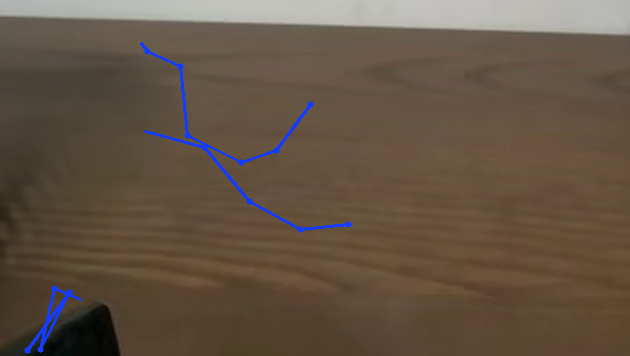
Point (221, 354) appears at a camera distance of 30 cm.
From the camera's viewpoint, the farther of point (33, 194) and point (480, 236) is point (33, 194).
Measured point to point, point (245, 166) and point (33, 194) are 13 cm apart.
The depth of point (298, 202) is 39 cm.
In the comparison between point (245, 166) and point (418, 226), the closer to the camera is point (418, 226).
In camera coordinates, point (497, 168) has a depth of 40 cm.
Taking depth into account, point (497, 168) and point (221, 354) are 21 cm apart.
